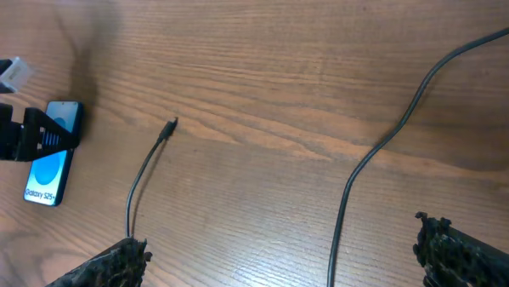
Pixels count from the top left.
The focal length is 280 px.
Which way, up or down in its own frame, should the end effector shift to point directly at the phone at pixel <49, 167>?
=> down
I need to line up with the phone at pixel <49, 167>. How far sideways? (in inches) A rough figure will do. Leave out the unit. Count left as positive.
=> 13
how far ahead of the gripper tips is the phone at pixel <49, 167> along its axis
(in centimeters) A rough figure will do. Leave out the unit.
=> 28
